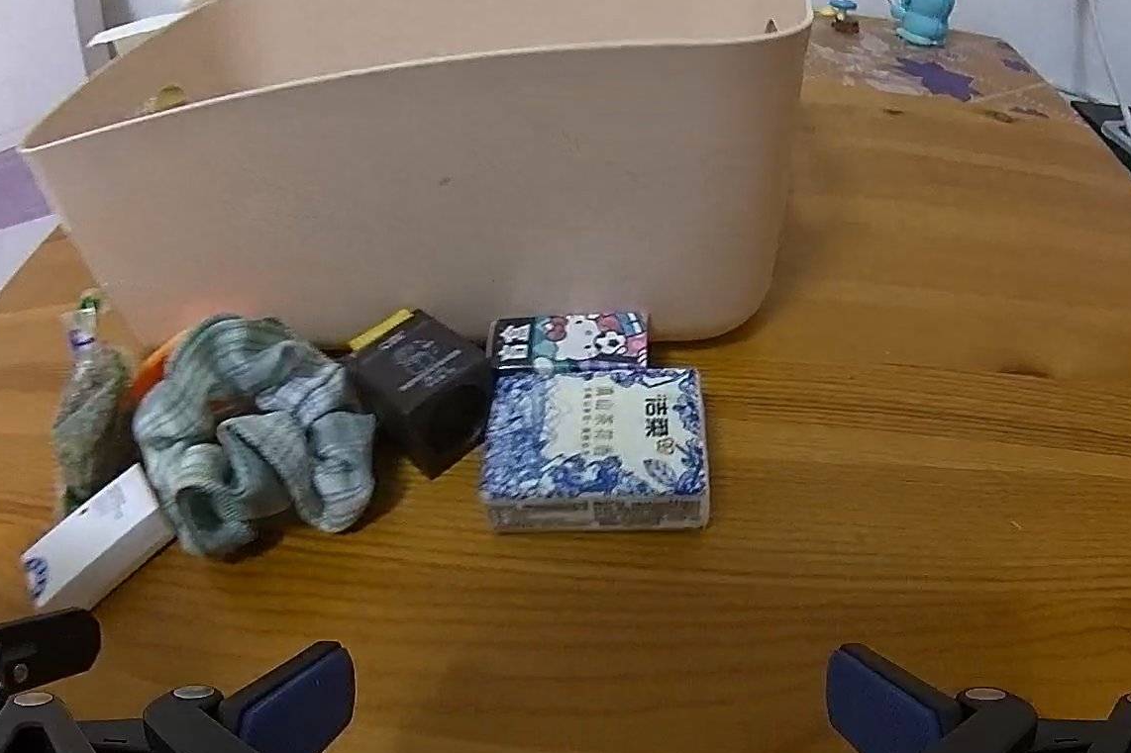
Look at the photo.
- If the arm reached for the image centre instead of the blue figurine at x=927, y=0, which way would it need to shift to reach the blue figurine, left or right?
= right
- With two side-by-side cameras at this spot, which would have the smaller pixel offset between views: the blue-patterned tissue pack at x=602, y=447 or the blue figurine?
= the blue figurine
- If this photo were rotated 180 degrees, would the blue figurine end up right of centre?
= no
